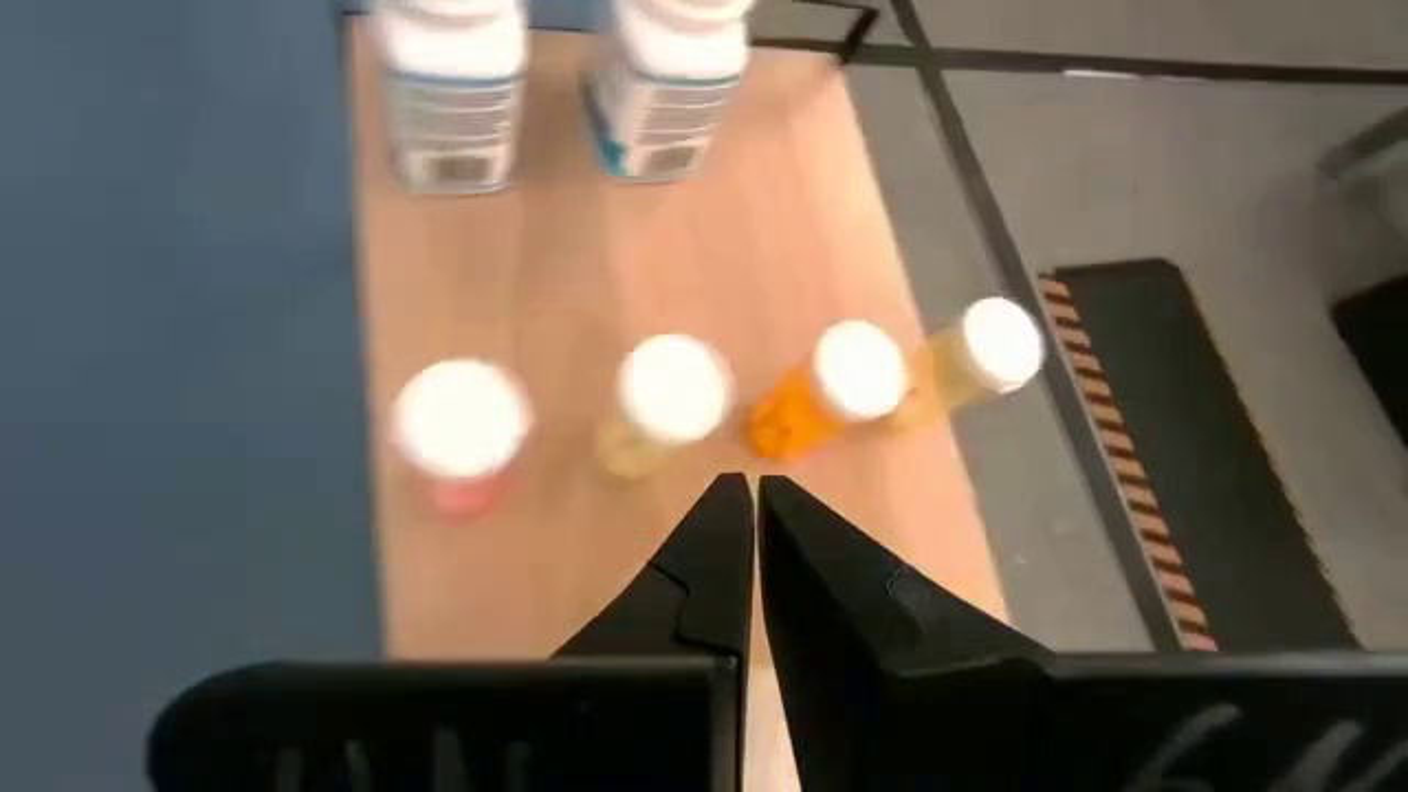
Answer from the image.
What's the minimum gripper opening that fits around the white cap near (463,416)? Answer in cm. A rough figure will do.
3 cm
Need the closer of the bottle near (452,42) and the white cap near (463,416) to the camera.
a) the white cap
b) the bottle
a
